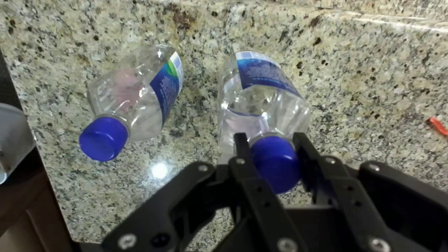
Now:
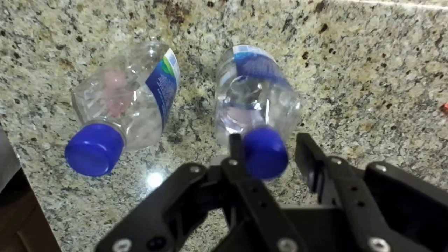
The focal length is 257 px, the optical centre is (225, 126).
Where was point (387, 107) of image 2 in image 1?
[375, 117]
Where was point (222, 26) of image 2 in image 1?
[224, 33]
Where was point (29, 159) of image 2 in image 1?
[45, 142]
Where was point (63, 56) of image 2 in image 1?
[81, 52]
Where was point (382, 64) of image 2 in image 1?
[371, 77]
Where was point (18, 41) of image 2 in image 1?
[42, 37]
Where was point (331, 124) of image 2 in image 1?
[321, 130]
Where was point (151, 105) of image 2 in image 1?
[153, 103]
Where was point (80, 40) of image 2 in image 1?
[97, 39]
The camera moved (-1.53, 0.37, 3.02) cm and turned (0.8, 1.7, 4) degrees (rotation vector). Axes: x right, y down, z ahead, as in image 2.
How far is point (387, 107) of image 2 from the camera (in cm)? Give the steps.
Same point in image 1: (375, 117)
Lens distortion: small
Corrected for the turn = (375, 117) rotated by (-0.8, -1.7, -4) degrees = (364, 111)
Disparity in x = 364 - 387 = -23 px
Pixels from centre = 364 - 225 = 139 px
Depth = (focal length * move right - pixels from centre * move ahead) / disparity = (257 * (-1.53) - 139 * 3.02) / (-23) = (-393.21 - 419.78) / (-23) = -812.99 / (-23) = 35.3 cm
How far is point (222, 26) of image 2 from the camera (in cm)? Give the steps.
Same point in image 1: (224, 33)
Lens distortion: small
Corrected for the turn = (224, 33) rotated by (-0.8, -1.7, -4) degrees = (210, 38)
Disparity in x = 210 - 222 = -12 px
Pixels from centre = 210 - 225 = -15 px
Depth = (focal length * move right - pixels from centre * move ahead) / disparity = (257 * (-1.53) - (-15) * 3.02) / (-12) = (-393.21 - (-45.3)) / (-12) = -347.91 / (-12) = 29.0 cm
